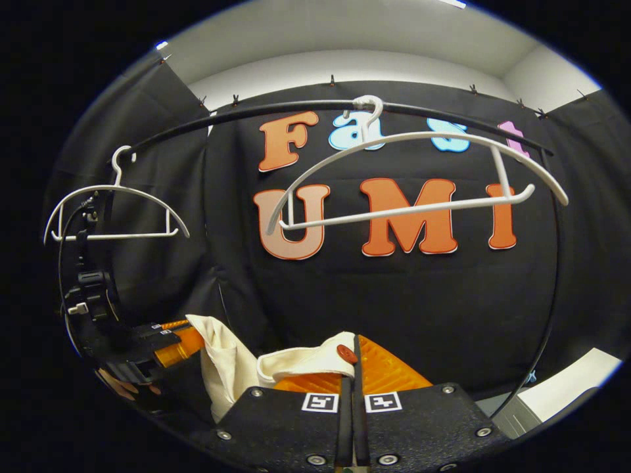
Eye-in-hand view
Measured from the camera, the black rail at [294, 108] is 27 cm away.
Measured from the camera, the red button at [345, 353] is 10 cm away.
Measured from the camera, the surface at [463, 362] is 63 cm away.
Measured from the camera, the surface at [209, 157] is 90 cm away.
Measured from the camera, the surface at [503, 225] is 62 cm away.
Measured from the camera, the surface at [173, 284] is 76 cm away.
